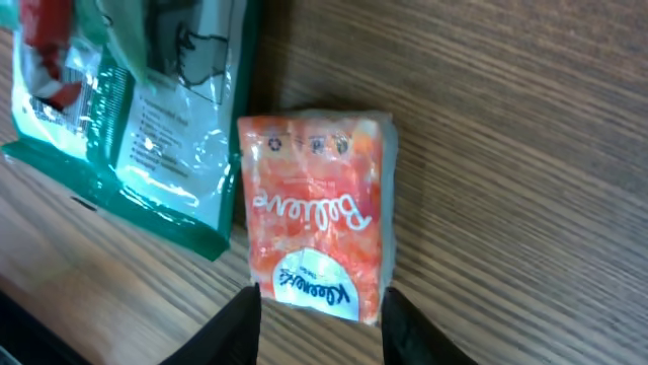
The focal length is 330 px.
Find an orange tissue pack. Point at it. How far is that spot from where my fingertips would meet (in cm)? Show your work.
Where the fingertips would meet: pixel (320, 302), depth ~ 9.5 cm
Orange tissue pack: pixel (318, 162), depth ~ 10.6 cm
Forward = object depth - fingertip depth = 10.6 - 9.5 = 1.1 cm
Right of the fingertips ~ -0.1 cm
Down from the fingertips ~ -4.1 cm
Distance = sqrt(forward**2 + right**2 + down**2) = sqrt(1.1**2 + (-0.1)**2 + (-4.1)**2) = 4.2 cm
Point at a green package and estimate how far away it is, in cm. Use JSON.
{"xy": [138, 147], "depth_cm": 15.4}
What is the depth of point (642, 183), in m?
0.099
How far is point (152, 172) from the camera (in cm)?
15.4
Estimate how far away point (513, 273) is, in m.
0.119
